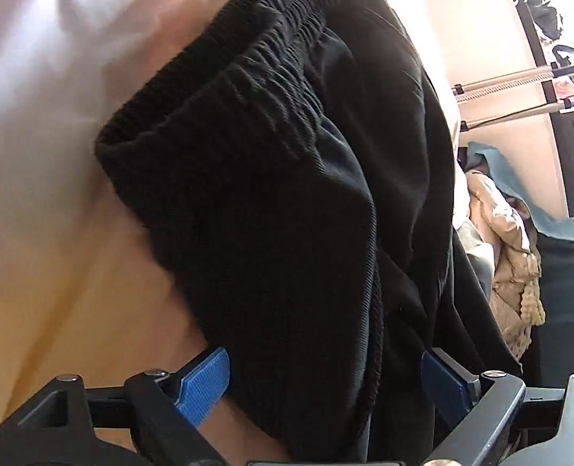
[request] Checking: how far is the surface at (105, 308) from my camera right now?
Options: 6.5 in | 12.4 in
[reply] 6.5 in
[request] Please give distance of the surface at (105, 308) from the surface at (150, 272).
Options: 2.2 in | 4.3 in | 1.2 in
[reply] 1.2 in
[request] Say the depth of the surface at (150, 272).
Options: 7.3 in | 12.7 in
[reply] 7.3 in
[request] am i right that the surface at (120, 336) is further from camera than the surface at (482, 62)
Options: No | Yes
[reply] No
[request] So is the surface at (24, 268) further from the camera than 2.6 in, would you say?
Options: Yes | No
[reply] Yes
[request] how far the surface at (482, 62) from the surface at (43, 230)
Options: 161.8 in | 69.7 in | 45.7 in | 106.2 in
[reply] 69.7 in
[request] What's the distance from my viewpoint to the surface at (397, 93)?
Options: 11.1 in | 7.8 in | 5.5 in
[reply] 11.1 in
